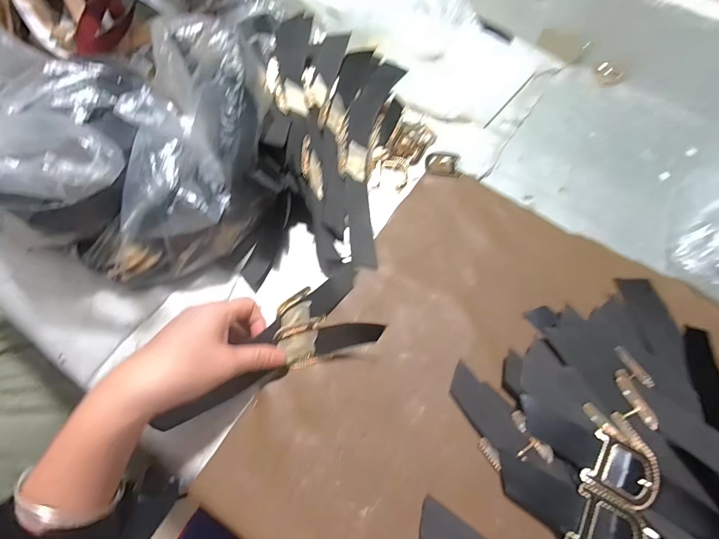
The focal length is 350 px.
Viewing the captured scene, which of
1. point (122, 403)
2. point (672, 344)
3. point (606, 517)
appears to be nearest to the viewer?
point (122, 403)

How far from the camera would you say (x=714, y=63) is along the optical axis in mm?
485

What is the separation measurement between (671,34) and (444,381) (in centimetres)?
60.2

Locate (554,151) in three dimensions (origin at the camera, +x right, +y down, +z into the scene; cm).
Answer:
(28.1, -17.1, 49.8)

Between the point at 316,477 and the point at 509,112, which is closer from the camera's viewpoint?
the point at 316,477

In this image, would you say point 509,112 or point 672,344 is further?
point 509,112

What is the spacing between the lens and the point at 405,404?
1.092ft

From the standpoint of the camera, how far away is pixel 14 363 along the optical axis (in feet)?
2.010

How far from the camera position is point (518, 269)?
409mm

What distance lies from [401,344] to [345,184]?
0.211 meters

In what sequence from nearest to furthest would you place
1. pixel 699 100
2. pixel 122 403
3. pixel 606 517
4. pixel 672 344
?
pixel 122 403 → pixel 606 517 → pixel 672 344 → pixel 699 100

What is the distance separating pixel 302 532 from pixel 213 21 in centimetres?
47.2

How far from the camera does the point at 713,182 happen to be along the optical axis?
44.7cm

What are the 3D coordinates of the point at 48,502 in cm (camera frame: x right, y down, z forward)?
(-18.9, 14.2, 21.0)

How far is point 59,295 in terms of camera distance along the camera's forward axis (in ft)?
1.217

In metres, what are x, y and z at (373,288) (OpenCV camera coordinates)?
(0.015, 0.021, 0.384)

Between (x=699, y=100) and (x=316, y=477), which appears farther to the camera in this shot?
(x=699, y=100)

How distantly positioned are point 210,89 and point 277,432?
0.323 meters

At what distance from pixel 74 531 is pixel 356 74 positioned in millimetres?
497

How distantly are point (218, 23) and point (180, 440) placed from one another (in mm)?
401

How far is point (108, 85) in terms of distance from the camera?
1.060 feet

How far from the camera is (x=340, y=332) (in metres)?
0.348

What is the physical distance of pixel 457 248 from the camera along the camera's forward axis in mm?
416
